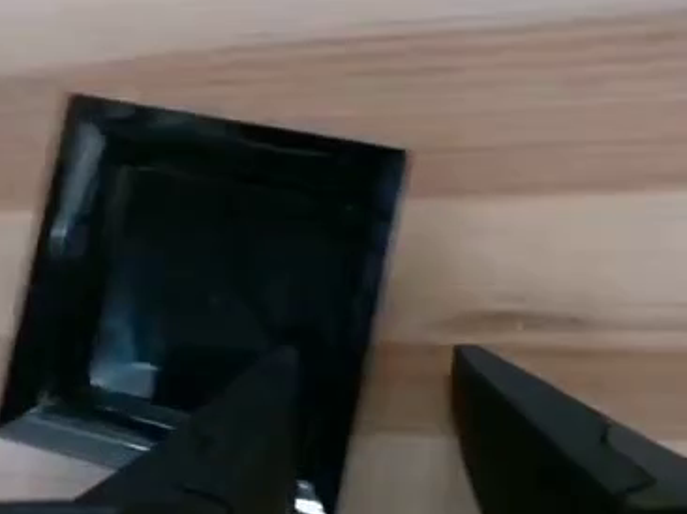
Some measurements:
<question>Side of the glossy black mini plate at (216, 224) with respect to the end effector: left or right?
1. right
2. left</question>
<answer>2</answer>
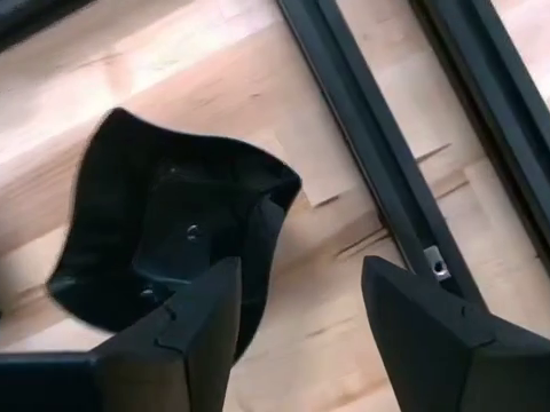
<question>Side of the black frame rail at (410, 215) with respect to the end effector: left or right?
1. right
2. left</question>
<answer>1</answer>
